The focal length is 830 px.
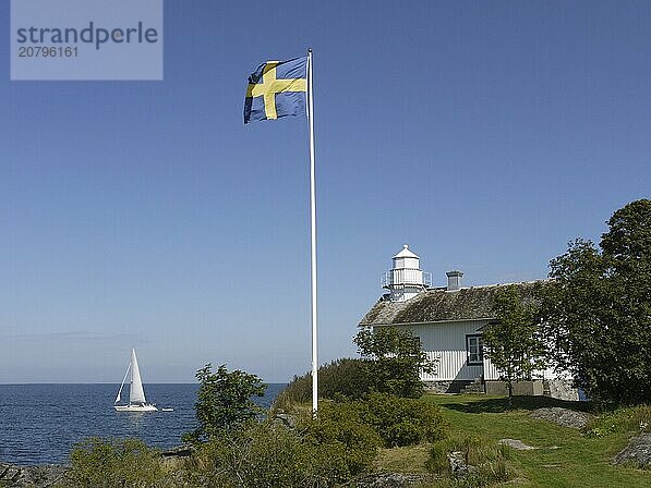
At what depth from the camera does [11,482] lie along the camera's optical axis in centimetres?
2402

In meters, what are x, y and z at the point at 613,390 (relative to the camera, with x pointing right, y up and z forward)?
(8.82, -4.49, 25.54)

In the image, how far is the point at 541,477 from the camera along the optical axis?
51.9ft

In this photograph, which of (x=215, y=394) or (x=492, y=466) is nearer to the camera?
(x=492, y=466)

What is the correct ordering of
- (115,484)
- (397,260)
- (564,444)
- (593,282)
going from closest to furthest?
1. (115,484)
2. (564,444)
3. (593,282)
4. (397,260)

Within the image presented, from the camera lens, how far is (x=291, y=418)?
24.3 m

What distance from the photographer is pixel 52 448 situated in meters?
39.6

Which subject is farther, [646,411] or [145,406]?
[145,406]

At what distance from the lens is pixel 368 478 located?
16968mm

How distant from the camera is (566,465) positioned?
673 inches

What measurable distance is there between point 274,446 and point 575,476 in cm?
578

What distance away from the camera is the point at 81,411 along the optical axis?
7533 cm

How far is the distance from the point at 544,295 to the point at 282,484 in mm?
14033

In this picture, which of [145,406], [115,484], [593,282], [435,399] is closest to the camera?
[115,484]

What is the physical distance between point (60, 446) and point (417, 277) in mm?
20206

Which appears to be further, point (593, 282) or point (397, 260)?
point (397, 260)

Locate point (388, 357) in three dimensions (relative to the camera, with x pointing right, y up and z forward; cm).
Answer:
(222, -400, 2926)

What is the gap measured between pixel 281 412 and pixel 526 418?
7645mm

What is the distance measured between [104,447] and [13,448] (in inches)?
1022

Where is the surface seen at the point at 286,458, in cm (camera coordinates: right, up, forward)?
(-76, -415, 1614)

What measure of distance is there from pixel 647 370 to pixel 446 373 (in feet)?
48.2

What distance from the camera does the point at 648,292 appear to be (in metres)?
25.2

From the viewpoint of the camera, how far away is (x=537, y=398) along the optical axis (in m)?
30.3
